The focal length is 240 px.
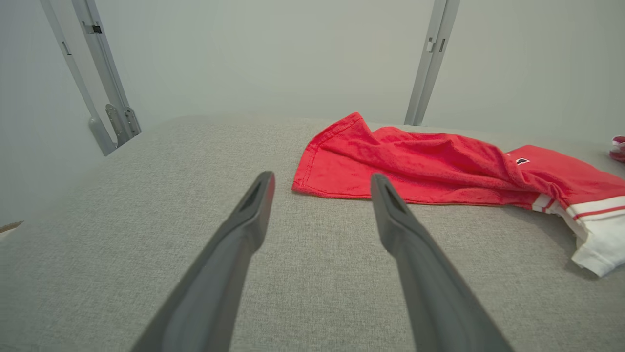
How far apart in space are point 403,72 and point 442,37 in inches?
5.19

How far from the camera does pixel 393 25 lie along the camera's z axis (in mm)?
621

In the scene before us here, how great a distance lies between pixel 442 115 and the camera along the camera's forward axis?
76.4cm

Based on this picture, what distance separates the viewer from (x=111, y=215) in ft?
0.796

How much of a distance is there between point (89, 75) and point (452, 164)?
958 millimetres

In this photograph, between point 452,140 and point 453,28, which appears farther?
point 453,28

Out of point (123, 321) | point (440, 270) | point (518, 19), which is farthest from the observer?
point (518, 19)

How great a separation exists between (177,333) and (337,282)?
0.165 m

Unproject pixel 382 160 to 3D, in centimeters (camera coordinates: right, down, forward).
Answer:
(8.9, -1.0, 30.1)

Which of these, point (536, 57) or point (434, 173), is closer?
point (434, 173)

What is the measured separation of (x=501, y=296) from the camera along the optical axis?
7.40 inches

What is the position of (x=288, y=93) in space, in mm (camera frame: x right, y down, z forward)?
(-75, -231, 741)

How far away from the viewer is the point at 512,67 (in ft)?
2.186

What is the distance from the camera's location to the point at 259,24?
2.098ft

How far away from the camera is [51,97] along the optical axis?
567 millimetres

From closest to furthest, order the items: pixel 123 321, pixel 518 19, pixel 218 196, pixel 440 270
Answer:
pixel 440 270
pixel 123 321
pixel 218 196
pixel 518 19

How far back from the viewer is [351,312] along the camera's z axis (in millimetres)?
178

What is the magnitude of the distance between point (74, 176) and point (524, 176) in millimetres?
988

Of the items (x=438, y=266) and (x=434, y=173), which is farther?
(x=434, y=173)

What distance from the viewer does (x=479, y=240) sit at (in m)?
0.228

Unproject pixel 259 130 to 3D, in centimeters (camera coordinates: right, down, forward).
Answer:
(-9.1, -6.5, 41.0)

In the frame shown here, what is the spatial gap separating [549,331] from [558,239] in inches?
4.25

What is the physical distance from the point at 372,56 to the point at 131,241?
0.682 meters
